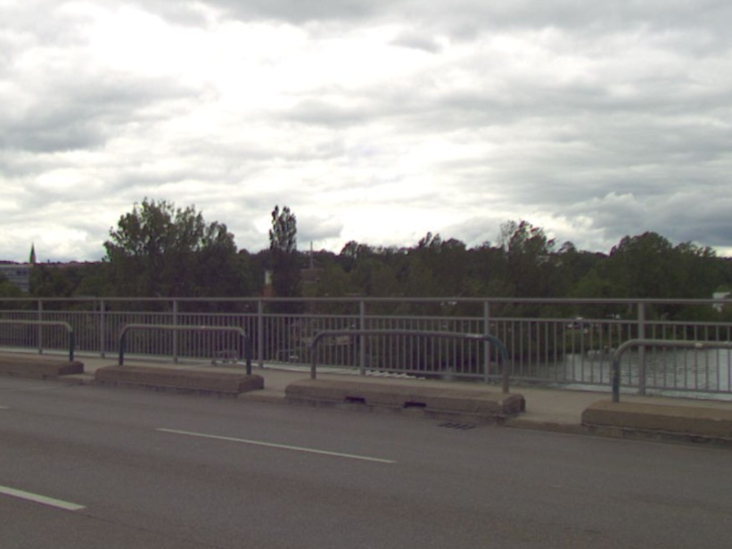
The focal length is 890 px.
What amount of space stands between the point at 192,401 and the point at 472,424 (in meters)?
4.04

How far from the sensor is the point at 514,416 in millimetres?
10721

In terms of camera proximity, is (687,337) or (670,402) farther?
(687,337)

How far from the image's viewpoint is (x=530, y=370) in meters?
13.6

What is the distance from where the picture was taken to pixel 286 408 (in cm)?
1174

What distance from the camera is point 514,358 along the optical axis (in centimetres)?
1387

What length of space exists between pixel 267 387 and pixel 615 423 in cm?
529

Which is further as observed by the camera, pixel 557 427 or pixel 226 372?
pixel 226 372

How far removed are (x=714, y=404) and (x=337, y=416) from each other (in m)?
4.72

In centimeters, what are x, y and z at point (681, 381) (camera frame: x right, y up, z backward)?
(416, -139, -1277)

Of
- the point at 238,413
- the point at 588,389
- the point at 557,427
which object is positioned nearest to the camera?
the point at 557,427

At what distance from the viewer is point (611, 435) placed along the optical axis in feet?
32.8

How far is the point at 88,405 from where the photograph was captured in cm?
1142

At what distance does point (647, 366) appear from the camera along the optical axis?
42.5ft

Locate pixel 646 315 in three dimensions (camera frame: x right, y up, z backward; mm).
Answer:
(3771, -542, -12938)

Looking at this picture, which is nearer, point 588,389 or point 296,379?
point 588,389

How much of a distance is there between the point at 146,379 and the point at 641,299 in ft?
24.5

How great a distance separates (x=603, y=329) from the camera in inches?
520

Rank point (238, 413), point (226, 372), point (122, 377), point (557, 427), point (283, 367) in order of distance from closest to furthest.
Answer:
point (557, 427) → point (238, 413) → point (122, 377) → point (226, 372) → point (283, 367)

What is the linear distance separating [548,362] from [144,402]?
5.91 meters

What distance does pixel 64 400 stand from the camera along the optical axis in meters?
12.0

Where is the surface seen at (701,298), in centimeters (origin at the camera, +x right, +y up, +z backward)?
(435, -30, -1259)

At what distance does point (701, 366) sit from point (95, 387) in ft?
29.3
